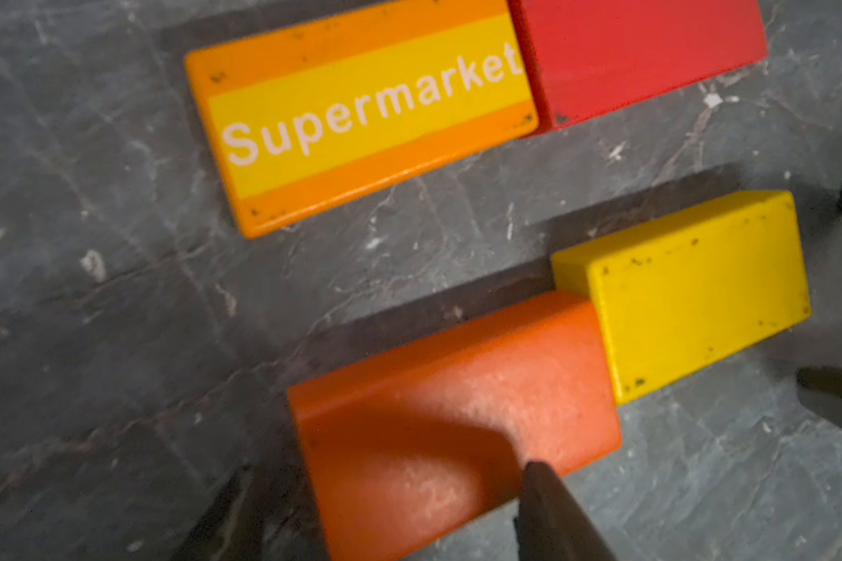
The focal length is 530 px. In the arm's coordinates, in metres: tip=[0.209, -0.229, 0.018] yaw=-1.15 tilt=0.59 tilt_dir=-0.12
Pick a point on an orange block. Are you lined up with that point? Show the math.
Orange block: pixel (450, 432)
Going straight down, the gripper lands at: (386, 502)
Error right in the image ≈ 0.010 m
Error up in the image ≈ 0.012 m
Image right, in the arm's axes = (cos(yaw), sin(yaw)) = (cos(-1.15), sin(-1.15)) = (0.408, -0.913)
Image up, in the arm's axes = (-sin(yaw), cos(yaw)) = (0.913, 0.408)
Move = error right × image right + error up × image up = 0.010 × (0.408, -0.913) + 0.012 × (0.913, 0.408) = (0.015, -0.004) m
New position = tip + move = (0.209, -0.229) + (0.015, -0.004) = (0.224, -0.233) m
Distance to move = √(0.015² + (-0.004)²) = 0.016 m
Lined up (within 0.02 m)? 0.016 < 0.02, so yes
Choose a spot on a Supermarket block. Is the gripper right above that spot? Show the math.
Supermarket block: pixel (359, 105)
Going straight down, the gripper lands at: (386, 502)
Error right in the image ≈ -0.007 m
Error up in the image ≈ 0.066 m
Image right, in the arm's axes = (cos(yaw), sin(yaw)) = (cos(-1.15), sin(-1.15)) = (0.408, -0.913)
Image up, in the arm's axes = (-sin(yaw), cos(yaw)) = (0.913, 0.408)
Move = error right × image right + error up × image up = -0.007 × (0.408, -0.913) + 0.066 × (0.913, 0.408) = (0.057, 0.033) m
New position = tip + move = (0.209, -0.229) + (0.057, 0.033) = (0.266, -0.196) m
Distance to move = √(0.057² + 0.033²) = 0.066 m
Lined up (within 0.02 m)? 0.066 ≥ 0.02, so no
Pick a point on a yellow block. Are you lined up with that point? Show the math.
Yellow block: pixel (686, 295)
Going straight down, the gripper lands at: (386, 502)
Error right in the image ≈ 0.065 m
Error up in the image ≈ 0.032 m
Image right, in the arm's axes = (cos(yaw), sin(yaw)) = (cos(-1.15), sin(-1.15)) = (0.408, -0.913)
Image up, in the arm's axes = (-sin(yaw), cos(yaw)) = (0.913, 0.408)
Move = error right × image right + error up × image up = 0.065 × (0.408, -0.913) + 0.032 × (0.913, 0.408) = (0.056, -0.046) m
New position = tip + move = (0.209, -0.229) + (0.056, -0.046) = (0.265, -0.275) m
Distance to move = √(0.056² + (-0.046)²) = 0.072 m
Lined up (within 0.02 m)? 0.072 ≥ 0.02, so no
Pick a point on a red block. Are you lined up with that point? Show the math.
Red block: pixel (639, 25)
Going straight down, the gripper lands at: (386, 502)
Error right in the image ≈ 0.052 m
Error up in the image ≈ 0.084 m
Image right, in the arm's axes = (cos(yaw), sin(yaw)) = (cos(-1.15), sin(-1.15)) = (0.408, -0.913)
Image up, in the arm's axes = (-sin(yaw), cos(yaw)) = (0.913, 0.408)
Move = error right × image right + error up × image up = 0.052 × (0.408, -0.913) + 0.084 × (0.913, 0.408) = (0.098, -0.013) m
New position = tip + move = (0.209, -0.229) + (0.098, -0.013) = (0.307, -0.242) m
Distance to move = √(0.098² + (-0.013)²) = 0.099 m
Lined up (within 0.02 m)? 0.099 ≥ 0.02, so no
